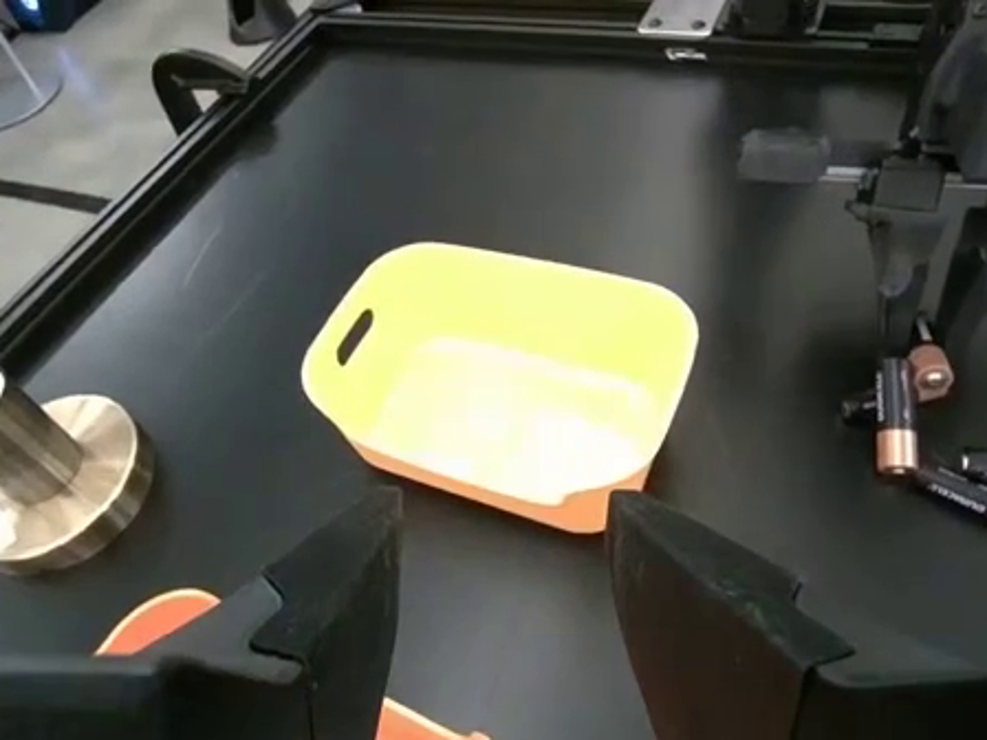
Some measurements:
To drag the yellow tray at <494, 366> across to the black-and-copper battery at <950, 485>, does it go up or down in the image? Down
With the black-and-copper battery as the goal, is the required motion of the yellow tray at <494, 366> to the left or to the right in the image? Right
